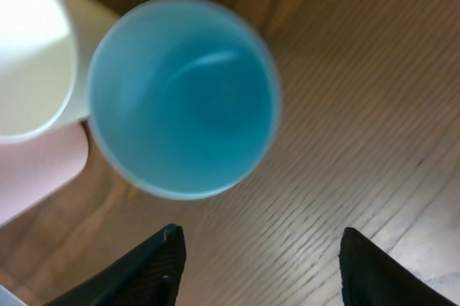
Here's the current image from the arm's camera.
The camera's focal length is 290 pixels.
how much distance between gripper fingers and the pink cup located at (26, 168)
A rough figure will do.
14 cm
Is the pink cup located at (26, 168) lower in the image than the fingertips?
no
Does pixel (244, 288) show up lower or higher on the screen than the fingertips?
lower
